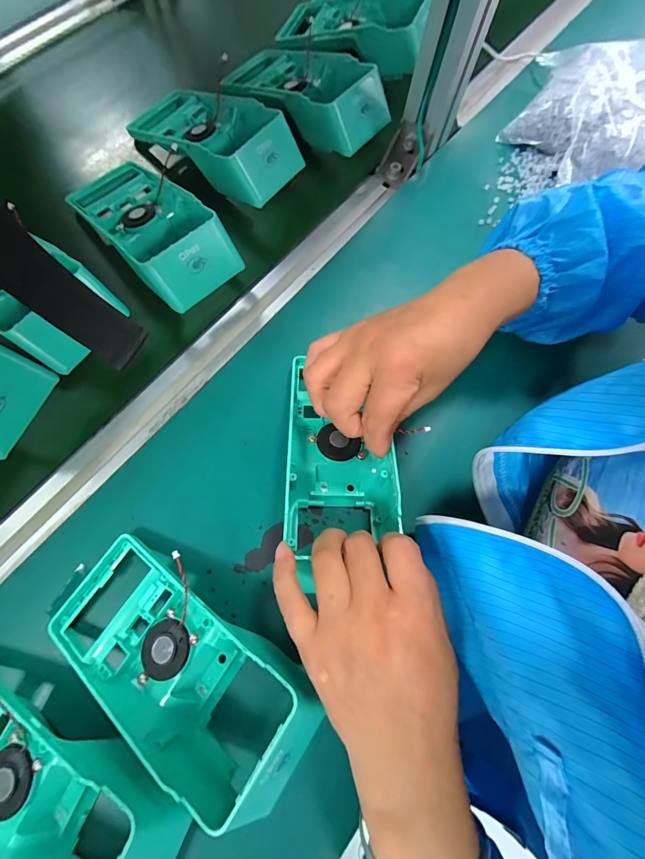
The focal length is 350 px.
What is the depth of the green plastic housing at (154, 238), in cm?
32.2
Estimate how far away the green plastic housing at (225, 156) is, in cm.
35.3
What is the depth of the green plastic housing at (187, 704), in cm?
22.6
